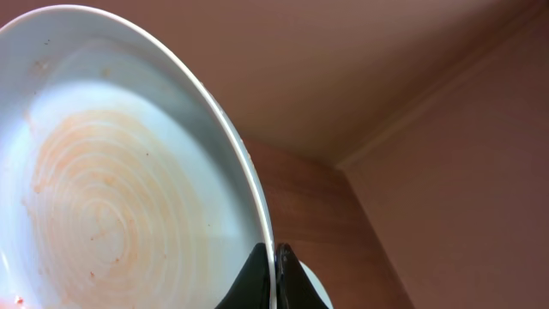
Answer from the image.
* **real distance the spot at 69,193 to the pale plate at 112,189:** 2.8 cm
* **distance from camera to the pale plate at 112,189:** 13.0 cm
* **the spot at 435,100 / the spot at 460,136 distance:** 11.7 cm
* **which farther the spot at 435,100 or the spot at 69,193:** The spot at 435,100
